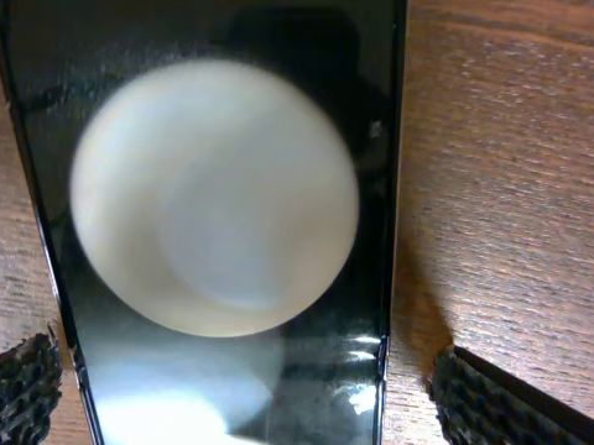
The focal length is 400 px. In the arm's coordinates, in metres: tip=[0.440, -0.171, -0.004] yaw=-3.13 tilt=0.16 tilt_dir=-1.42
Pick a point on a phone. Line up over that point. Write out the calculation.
Phone: pixel (282, 385)
Where the gripper would land: (250, 363)
Gap right in the image: about 0.008 m
Gap up in the image: about -0.006 m
Image right, in the arm's axes = (cos(yaw), sin(yaw)) = (cos(-3.13), sin(-3.13)) = (-1.000, -0.012)
Image up, in the arm's axes = (-sin(yaw), cos(yaw)) = (0.012, -1.000)
Move = gap right * image right + gap up * image up = 0.008 * (-1.000, -0.012) + (-0.006) * (0.012, -1.000) = (-0.008, 0.006) m
Goal = tip + move = (0.440, -0.171) + (-0.008, 0.006) = (0.432, -0.165) m
Length of the move = sqrt((-0.008)^2 + 0.006^2) = 0.010 m
Lined up before moving (within 0.02 m)? 0.010 < 0.02, so yes
